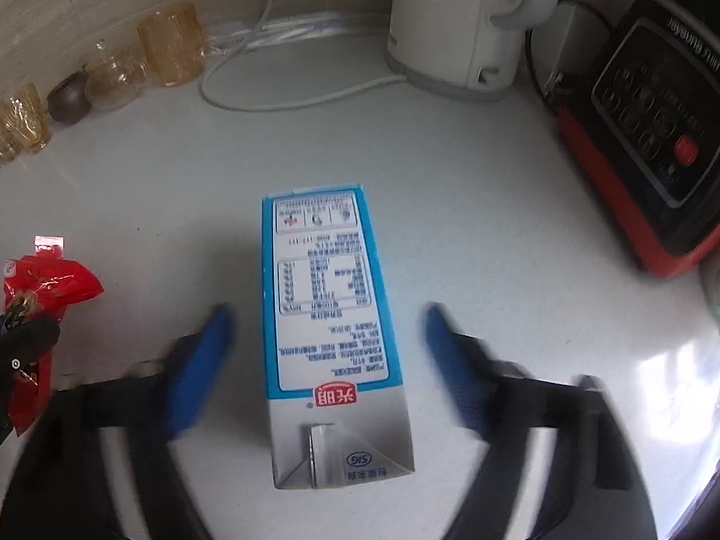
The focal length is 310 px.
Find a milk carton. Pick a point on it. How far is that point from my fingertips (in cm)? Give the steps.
Where the fingertips would meet: pixel (329, 313), depth ≈ 12.9 cm
Milk carton: pixel (334, 381), depth ≈ 8.0 cm
Ahead = object depth - fingertip depth = 8.0 - 12.9 = -4.9 cm
Right of the fingertips ≈ 0.1 cm
Down from the fingertips ≈ 0.7 cm
Distance = √(ahead² + right² + down²) = √((-4.9)² + 0.1² + 0.7²) = 5.0 cm
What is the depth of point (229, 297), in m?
0.164
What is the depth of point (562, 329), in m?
0.138
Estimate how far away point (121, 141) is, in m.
0.259
